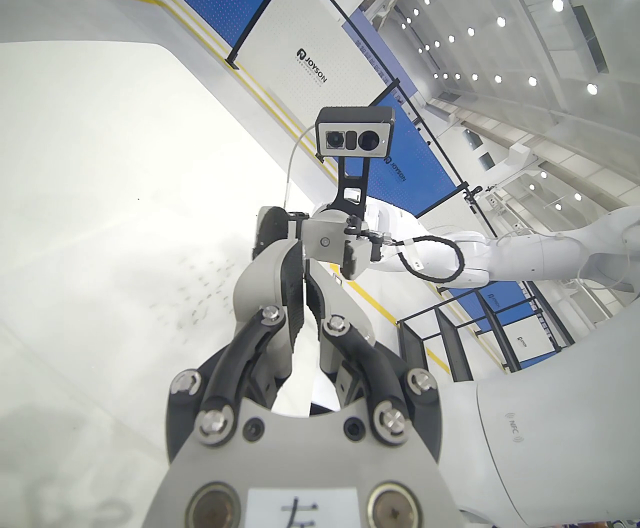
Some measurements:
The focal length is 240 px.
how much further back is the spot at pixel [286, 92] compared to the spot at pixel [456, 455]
Roughly 2.07 metres.

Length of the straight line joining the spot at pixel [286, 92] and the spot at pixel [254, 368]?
Roughly 2.95 metres.

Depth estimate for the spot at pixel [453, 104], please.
Roughly 5.69 metres.

